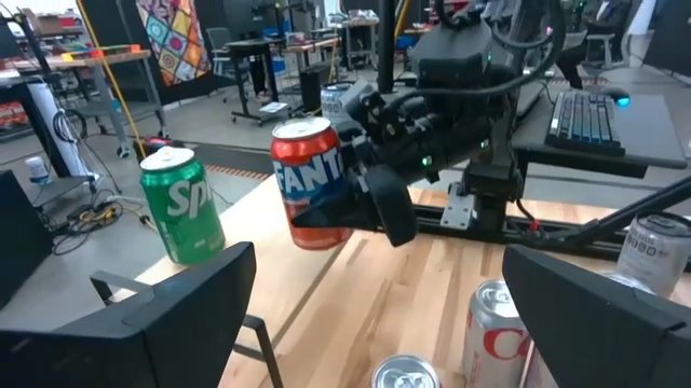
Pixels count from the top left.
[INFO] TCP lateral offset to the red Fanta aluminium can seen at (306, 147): left: 1.9 inches
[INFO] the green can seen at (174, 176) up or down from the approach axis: down
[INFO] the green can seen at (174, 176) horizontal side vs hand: left
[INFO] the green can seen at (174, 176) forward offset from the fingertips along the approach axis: 9.3 inches
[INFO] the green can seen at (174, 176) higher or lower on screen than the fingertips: higher
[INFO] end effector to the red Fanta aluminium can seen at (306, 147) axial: 8.1 inches
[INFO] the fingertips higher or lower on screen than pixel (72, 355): higher
